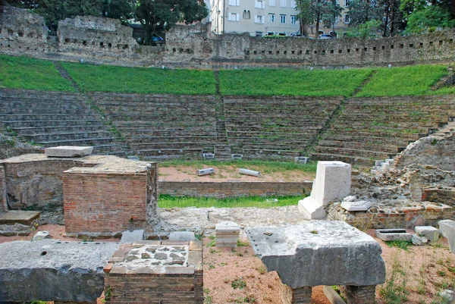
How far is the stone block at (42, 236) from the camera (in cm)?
548.8
